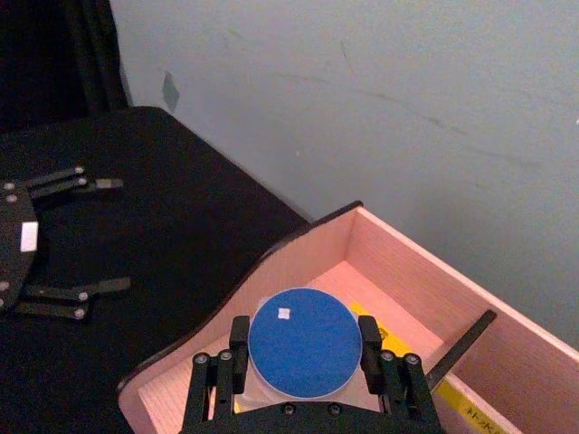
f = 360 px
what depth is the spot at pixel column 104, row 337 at around 12.4 in
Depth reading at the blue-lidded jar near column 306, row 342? around 5.7 in
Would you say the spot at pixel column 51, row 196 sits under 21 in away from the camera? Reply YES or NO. YES
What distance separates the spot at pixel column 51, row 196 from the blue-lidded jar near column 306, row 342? around 8.0 in
